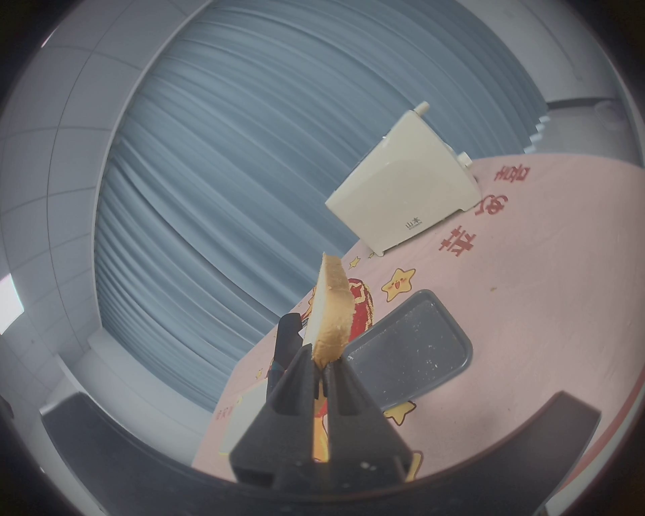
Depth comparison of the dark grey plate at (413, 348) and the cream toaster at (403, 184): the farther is the cream toaster.
